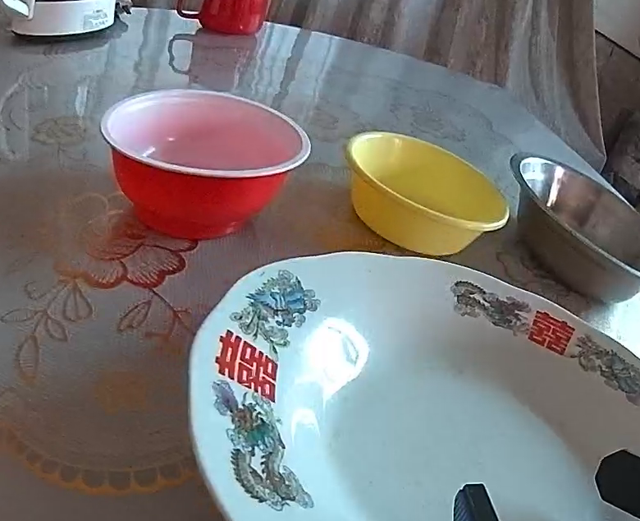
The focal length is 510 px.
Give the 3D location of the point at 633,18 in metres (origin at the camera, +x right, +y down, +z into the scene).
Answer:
(1.427, -1.265, 1.902)

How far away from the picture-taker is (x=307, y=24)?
1.644 meters

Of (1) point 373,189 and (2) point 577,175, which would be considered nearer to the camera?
(1) point 373,189

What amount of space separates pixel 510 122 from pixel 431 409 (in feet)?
2.014

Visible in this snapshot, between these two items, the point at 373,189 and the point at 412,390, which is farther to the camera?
the point at 373,189

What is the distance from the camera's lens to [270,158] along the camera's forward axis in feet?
0.930

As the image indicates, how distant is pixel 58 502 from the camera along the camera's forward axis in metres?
0.136

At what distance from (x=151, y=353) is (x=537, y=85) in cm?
184.1

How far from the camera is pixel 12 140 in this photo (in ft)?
0.984

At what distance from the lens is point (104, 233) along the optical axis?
9.71 inches

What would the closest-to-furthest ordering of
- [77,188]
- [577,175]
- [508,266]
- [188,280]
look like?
[188,280]
[77,188]
[508,266]
[577,175]

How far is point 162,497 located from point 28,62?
0.457 metres

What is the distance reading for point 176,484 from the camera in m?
0.155

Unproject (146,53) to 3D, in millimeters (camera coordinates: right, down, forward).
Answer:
(-186, -228, 489)

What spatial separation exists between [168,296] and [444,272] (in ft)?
0.400

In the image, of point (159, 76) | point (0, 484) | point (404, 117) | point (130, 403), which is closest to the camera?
point (0, 484)

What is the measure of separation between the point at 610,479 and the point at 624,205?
33.7 cm

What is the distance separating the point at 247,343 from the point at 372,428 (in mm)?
49

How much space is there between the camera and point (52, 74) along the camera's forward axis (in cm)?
40.2

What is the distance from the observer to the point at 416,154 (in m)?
0.358

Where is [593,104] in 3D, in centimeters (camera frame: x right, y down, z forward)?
(104.9, -67.3, 174.5)

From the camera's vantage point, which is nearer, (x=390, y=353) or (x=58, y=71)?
(x=390, y=353)

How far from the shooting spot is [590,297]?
1.115 ft
